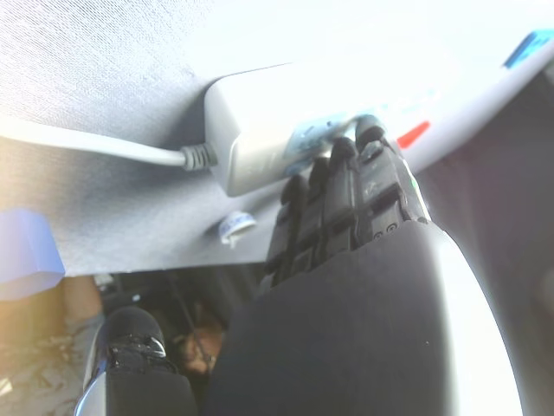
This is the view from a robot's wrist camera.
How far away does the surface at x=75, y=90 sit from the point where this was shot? 99 mm
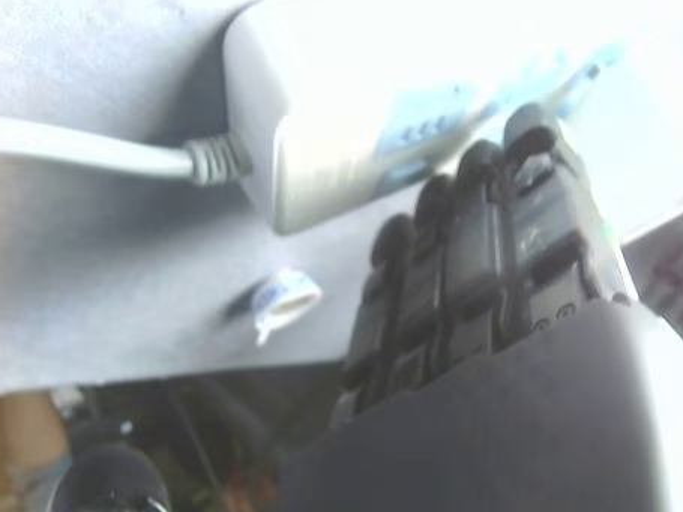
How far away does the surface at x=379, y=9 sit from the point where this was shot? 133 mm
